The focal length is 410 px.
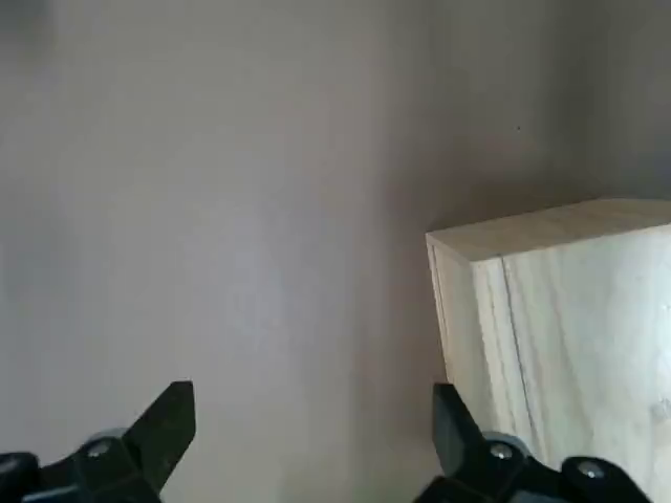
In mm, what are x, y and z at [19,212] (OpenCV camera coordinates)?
(-447, -64, 567)

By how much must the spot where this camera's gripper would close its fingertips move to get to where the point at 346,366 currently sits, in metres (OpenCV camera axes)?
(0.022, 0.110, 0.442)

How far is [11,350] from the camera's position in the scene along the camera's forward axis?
0.60 metres

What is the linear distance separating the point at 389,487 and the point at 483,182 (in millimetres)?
484

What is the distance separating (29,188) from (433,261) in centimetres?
56.8

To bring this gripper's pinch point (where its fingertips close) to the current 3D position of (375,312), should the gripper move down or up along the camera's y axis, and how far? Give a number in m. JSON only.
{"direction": "down", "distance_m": 0.029}

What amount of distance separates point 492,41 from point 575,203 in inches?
9.60

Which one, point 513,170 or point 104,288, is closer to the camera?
point 513,170

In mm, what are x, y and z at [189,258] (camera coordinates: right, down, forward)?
(-209, 1, 574)

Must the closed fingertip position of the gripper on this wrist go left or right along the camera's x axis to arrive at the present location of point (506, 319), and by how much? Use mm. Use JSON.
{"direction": "right", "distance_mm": 169}

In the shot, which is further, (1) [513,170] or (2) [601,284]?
(1) [513,170]

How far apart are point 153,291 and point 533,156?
561mm

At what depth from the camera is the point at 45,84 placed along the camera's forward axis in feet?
1.76

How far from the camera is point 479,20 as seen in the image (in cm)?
51.7

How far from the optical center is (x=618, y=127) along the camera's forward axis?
0.54 meters

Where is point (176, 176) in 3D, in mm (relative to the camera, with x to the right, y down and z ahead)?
(-220, -111, 556)

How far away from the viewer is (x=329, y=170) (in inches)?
21.71

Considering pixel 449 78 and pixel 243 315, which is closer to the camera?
pixel 449 78

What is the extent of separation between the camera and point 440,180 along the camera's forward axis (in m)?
0.55

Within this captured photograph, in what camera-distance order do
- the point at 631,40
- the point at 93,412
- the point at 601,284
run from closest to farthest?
the point at 601,284
the point at 631,40
the point at 93,412

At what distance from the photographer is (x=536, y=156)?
0.55 meters

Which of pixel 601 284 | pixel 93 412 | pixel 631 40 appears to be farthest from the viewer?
pixel 93 412

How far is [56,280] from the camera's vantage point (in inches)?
22.94

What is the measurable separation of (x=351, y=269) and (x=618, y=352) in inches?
12.61

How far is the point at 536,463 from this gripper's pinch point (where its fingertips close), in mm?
80

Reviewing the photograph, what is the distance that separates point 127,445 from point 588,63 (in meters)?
0.64

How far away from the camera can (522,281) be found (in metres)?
0.38
